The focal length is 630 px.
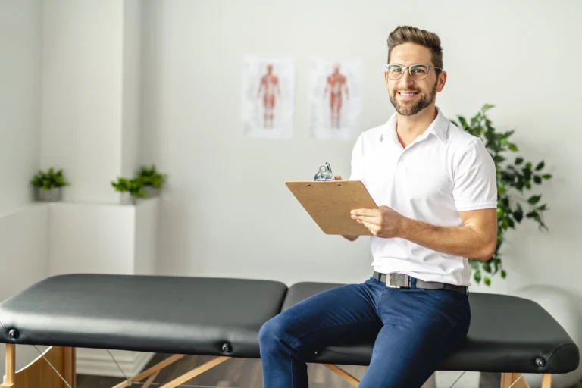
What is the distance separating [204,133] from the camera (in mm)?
3512

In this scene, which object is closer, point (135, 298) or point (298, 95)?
point (135, 298)

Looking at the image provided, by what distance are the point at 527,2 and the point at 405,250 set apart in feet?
6.70

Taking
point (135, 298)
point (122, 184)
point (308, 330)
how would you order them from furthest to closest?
point (122, 184)
point (135, 298)
point (308, 330)

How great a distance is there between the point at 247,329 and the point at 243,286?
1.33 feet

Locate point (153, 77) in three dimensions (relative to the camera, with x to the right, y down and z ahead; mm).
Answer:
(-771, -652, 3508)

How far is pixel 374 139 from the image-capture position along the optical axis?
2.04 metres

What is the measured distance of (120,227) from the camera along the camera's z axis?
125 inches

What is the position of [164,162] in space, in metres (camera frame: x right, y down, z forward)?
(-0.72, -0.18, 3.55)

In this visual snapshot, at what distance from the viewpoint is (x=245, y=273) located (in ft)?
11.7

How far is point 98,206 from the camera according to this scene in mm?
3182

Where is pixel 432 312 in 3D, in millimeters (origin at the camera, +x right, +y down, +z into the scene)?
(392, 329, 1733)

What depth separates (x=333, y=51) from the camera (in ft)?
11.1

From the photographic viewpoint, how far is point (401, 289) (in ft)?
6.11

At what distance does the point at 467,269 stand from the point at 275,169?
5.71ft

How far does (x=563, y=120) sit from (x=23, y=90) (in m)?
2.78

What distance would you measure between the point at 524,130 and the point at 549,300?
3.00ft

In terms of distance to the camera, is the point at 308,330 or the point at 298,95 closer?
the point at 308,330

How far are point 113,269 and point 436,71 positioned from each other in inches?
79.6

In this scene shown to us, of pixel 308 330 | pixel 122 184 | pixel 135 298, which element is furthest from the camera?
pixel 122 184

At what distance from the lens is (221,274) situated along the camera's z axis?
3.58m

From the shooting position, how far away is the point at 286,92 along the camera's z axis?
3.44 metres
